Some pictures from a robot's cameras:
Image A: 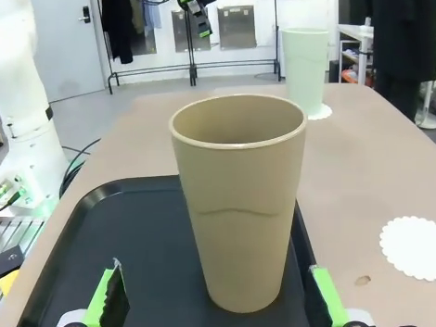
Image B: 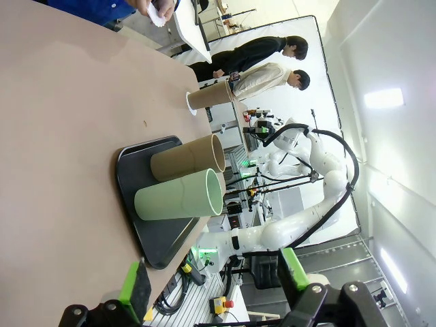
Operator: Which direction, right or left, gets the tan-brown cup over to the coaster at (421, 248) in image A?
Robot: right
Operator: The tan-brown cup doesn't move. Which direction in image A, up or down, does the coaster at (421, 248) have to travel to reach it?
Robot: up
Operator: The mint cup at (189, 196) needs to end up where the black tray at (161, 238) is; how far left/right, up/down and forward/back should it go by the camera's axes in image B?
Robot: 7.7cm to the left, 10.8cm down, 11.7cm forward
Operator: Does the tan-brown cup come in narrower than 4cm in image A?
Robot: no
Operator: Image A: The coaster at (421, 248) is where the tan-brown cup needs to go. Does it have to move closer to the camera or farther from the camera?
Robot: farther
